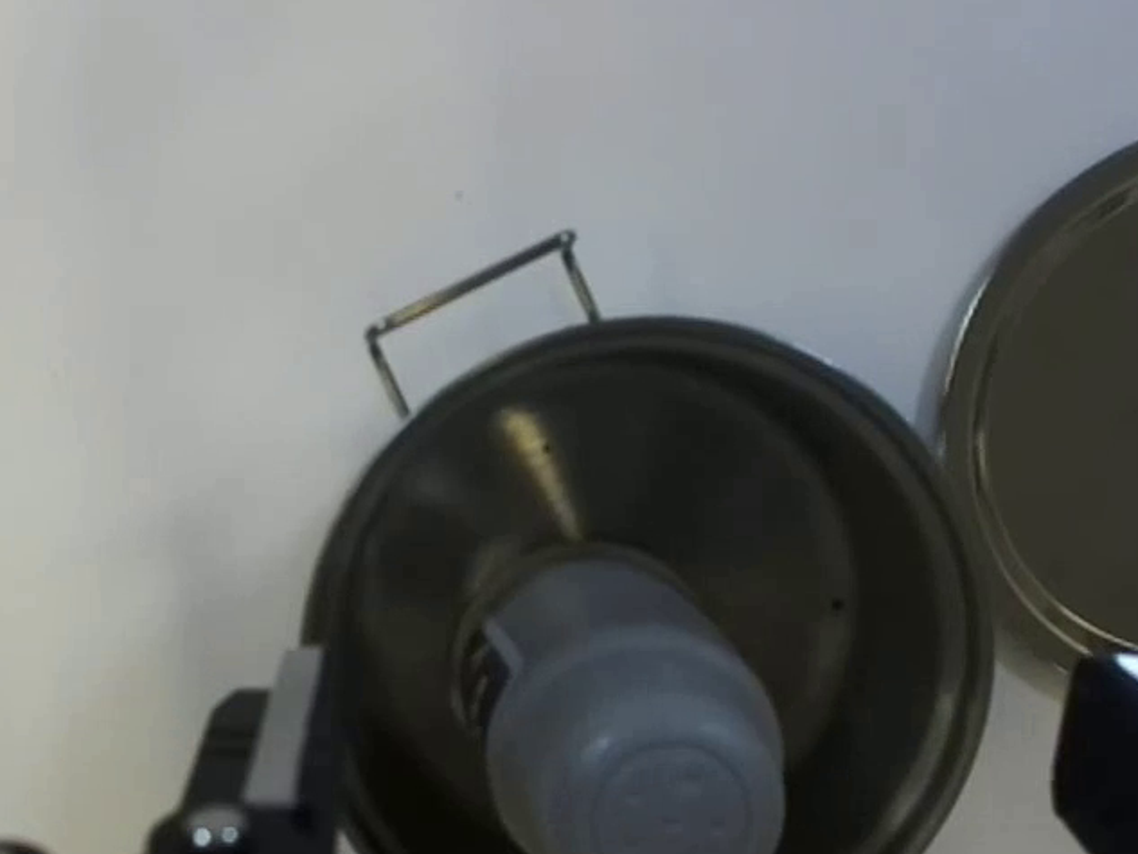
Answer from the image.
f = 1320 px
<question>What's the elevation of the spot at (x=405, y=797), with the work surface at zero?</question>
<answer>0.024 meters</answer>
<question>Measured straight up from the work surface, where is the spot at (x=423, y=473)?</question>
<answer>0.018 meters</answer>
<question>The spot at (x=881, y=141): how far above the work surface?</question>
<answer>0.000 meters</answer>
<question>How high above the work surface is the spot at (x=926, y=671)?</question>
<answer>0.023 meters</answer>
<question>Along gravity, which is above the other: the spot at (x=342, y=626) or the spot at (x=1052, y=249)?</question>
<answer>the spot at (x=342, y=626)</answer>
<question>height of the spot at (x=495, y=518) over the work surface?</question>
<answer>0.017 meters</answer>
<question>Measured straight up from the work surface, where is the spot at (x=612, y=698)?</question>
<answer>0.072 meters</answer>
